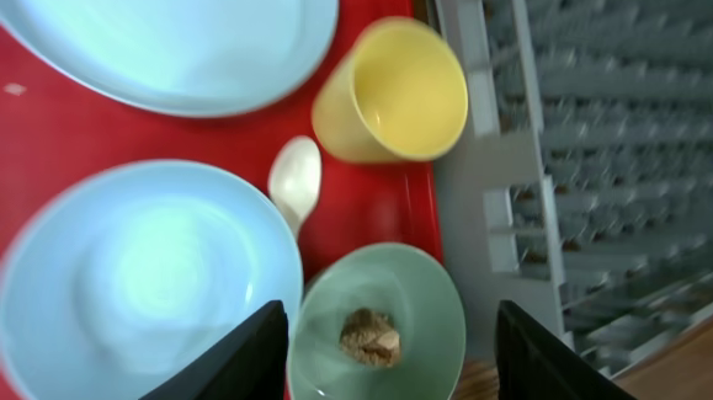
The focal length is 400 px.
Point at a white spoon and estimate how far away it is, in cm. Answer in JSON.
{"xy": [297, 170], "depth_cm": 25.2}
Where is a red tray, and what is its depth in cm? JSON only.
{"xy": [72, 134], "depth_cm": 20.3}
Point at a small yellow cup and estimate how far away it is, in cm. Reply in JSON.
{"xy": [389, 111], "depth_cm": 28.3}
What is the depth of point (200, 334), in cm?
22.0
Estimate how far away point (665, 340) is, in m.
0.29
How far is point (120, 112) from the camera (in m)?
0.21
